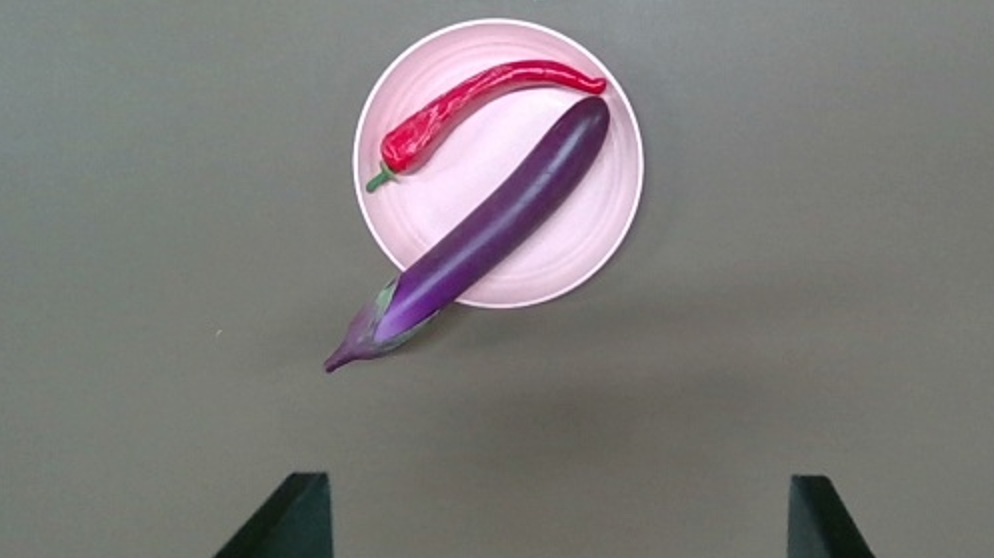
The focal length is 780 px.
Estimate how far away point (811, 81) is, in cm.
55.1
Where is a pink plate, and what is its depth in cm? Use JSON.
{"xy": [413, 211], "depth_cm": 55.0}
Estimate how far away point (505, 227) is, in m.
0.515
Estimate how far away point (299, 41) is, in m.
0.546
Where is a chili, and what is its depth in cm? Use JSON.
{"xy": [409, 145], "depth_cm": 52.8}
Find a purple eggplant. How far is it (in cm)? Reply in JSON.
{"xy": [537, 189], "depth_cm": 51.7}
